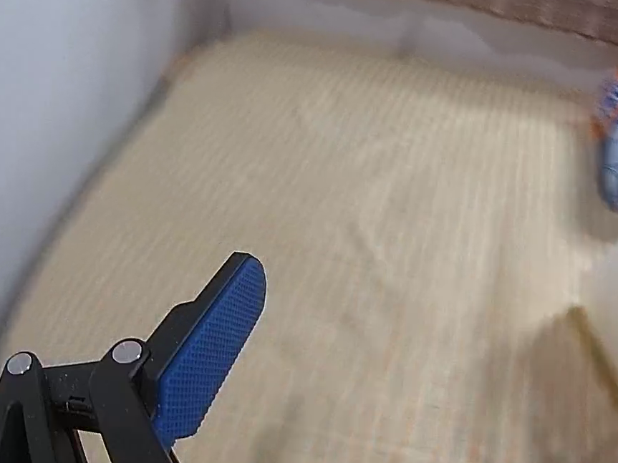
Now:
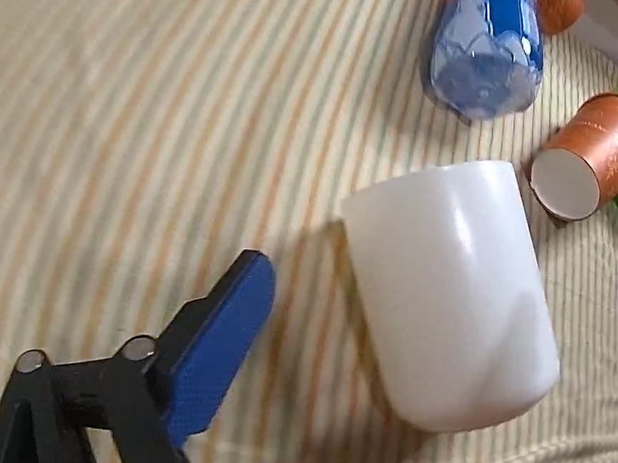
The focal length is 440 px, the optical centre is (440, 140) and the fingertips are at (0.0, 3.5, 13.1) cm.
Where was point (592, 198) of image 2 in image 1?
out of view
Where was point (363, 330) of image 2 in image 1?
[611, 377]
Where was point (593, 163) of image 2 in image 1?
out of view
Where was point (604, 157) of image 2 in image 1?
out of view
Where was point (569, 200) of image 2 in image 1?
out of view
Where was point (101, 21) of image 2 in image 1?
[371, 215]
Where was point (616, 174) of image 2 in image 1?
out of view
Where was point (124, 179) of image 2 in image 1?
[421, 312]
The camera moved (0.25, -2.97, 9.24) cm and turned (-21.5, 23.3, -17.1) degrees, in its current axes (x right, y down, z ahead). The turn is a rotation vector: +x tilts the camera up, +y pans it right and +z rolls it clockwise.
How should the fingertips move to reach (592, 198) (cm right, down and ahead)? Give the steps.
Match in image 1: out of view, so can't triangulate
Depth: about 27.7 cm
Right of the camera: about 10.0 cm
Down from the camera: about 3.8 cm
Offset = (right, down, depth) - fingertips = (10.0, 3.8, 27.7) - (0.0, 3.5, 13.1) = (10.0, 0.3, 14.6) cm
Is that point where the fingertips would close? no
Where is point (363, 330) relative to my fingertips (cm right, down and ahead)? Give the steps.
Match in image 1: (611, 377)
Lens distortion: too large to triangulate
Depth: about 18.9 cm
Right of the camera: about -3.6 cm
Down from the camera: about 8.8 cm
Offset = (right, down, depth) - fingertips = (-3.6, 8.8, 18.9) - (0.0, 3.5, 13.1) = (-3.6, 5.3, 5.8) cm
Is that point where the fingertips would close? no
